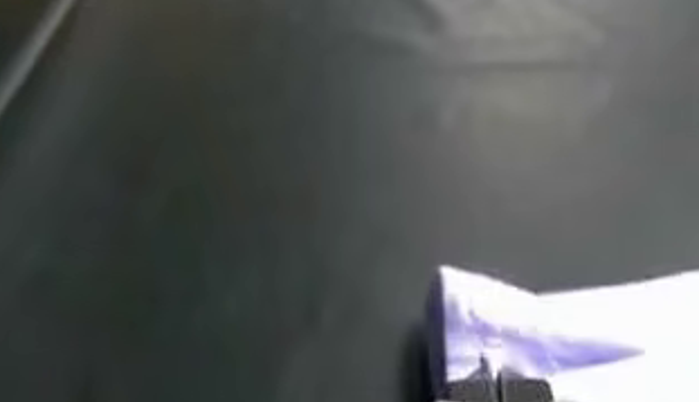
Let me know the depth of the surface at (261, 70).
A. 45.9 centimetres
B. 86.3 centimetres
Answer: A.
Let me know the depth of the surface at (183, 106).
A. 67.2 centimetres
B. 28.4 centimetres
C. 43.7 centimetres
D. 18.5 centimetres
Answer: C.
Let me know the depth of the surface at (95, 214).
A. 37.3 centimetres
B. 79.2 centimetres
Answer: A.
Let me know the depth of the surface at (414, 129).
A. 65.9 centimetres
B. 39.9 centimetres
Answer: B.
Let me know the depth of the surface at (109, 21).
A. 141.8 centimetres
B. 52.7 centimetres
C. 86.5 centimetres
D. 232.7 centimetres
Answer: B.
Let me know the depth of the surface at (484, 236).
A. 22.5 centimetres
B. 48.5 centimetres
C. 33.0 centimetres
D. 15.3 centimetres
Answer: C.
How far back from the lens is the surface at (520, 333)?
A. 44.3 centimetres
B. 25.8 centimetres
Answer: B.
